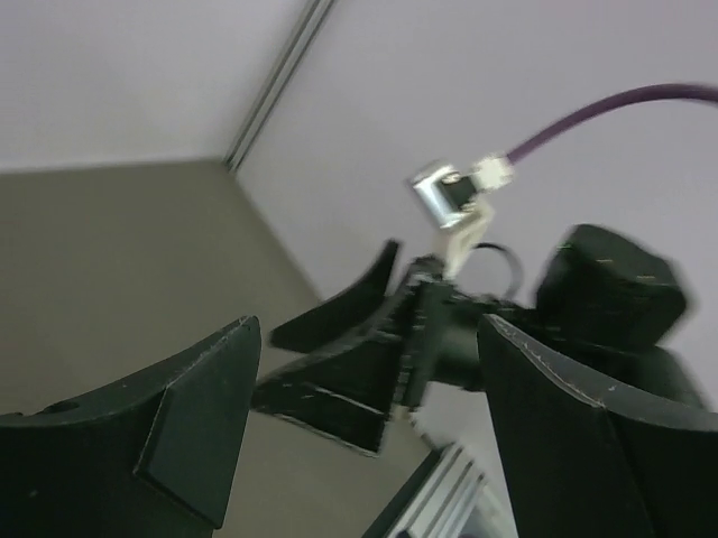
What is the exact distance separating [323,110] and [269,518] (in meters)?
0.653

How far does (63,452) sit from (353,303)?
0.270 metres

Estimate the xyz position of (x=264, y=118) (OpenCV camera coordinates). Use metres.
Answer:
(-0.199, -0.299, 0.863)

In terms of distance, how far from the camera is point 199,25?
0.626 meters

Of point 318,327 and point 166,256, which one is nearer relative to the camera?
point 318,327

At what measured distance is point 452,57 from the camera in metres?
0.643

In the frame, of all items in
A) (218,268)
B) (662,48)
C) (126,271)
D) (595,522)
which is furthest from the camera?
(218,268)

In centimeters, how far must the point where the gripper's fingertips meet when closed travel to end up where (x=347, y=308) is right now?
17.6

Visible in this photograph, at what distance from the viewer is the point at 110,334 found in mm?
572

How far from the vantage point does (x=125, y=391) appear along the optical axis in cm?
8.4

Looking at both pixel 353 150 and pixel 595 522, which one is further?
pixel 353 150

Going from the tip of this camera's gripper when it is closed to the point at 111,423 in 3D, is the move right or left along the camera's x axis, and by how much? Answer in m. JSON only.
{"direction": "left", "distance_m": 0.039}

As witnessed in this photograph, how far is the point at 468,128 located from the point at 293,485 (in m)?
0.574

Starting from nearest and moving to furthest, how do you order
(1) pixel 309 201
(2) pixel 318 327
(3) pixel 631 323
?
(3) pixel 631 323, (2) pixel 318 327, (1) pixel 309 201

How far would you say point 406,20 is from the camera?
665 millimetres

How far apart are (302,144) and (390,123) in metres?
0.197

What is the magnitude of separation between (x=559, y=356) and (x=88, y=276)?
654mm

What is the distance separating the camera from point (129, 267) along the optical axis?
2.114ft

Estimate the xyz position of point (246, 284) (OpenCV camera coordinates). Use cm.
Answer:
(-20.5, 2.5, 75.7)

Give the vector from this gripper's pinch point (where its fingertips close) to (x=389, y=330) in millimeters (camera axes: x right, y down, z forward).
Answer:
(11, 11, 67)

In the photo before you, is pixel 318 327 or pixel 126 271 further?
pixel 126 271

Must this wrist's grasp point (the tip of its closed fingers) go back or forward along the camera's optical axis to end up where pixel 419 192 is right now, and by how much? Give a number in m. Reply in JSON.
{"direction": "forward", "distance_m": 0.103}

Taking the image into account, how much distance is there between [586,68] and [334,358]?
1.772ft

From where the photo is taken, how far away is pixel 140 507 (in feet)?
0.244

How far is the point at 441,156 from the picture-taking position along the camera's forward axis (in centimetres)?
69.5

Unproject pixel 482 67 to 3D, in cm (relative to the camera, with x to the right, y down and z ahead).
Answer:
(17.0, -29.0, 62.4)

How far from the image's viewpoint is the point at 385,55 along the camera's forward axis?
69.9cm
